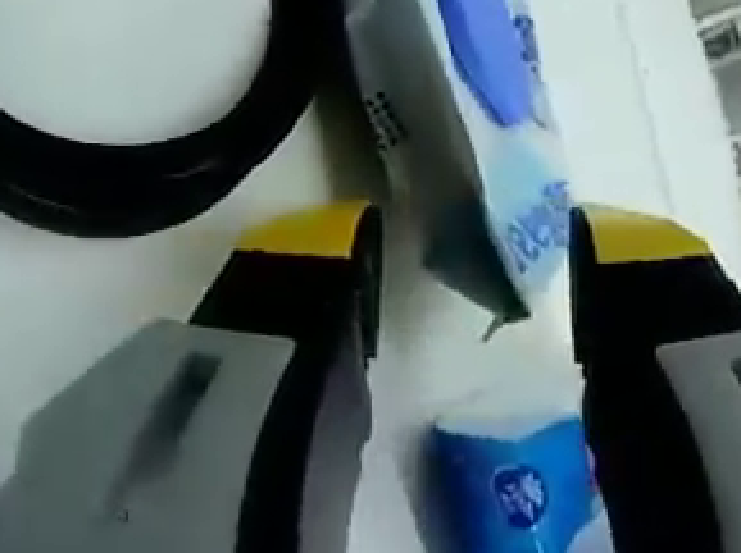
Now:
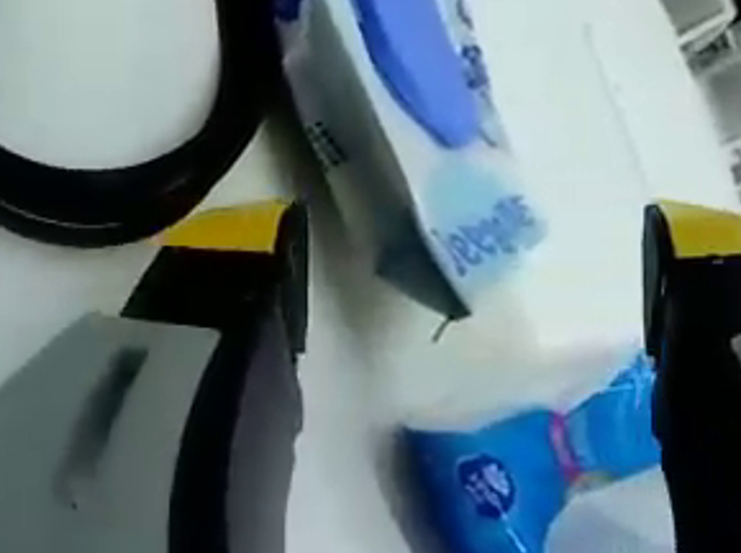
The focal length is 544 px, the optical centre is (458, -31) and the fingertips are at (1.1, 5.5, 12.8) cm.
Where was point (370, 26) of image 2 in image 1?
out of view
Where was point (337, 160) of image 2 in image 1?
[396, 137]
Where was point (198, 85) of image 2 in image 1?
[243, 48]
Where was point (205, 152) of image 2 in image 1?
[245, 128]
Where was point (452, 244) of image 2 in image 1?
[511, 236]
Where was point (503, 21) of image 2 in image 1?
out of view
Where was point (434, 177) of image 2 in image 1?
[493, 159]
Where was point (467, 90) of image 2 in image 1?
[521, 64]
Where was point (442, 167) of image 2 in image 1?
[498, 148]
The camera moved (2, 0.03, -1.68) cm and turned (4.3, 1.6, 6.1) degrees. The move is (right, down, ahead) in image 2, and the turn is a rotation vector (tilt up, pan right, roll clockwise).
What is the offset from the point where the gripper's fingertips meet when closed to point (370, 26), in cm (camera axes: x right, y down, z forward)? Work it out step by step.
In image 1: out of view, so can't triangulate
Estimated depth ≈ 18.0 cm
Right of the camera = (x - centre x) * depth / focal length = (370 - 458) * 18.0 / 544 = -2.9 cm
Down from the camera = (y - centre y) * depth / focal length = (26 - (-31)) * 18.0 / 544 = 1.9 cm
From the fingertips = (right, down, depth) - fingertips = (-2.9, 1.9, 18.0) - (1.1, 5.5, 12.8) = (-4.0, -3.6, 5.2) cm
Between the fingers? no
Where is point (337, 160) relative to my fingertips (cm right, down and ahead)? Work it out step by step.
In image 1: (396, 137)
Lens distortion: too large to triangulate
Estimated depth ≈ 14.5 cm
Right of the camera ≈ -3.4 cm
Down from the camera ≈ 5.4 cm
From the fingertips = (right, down, depth) - fingertips = (-3.4, 5.4, 14.5) - (1.1, 5.5, 12.8) = (-4.5, -0.1, 1.7) cm
Between the fingers? no
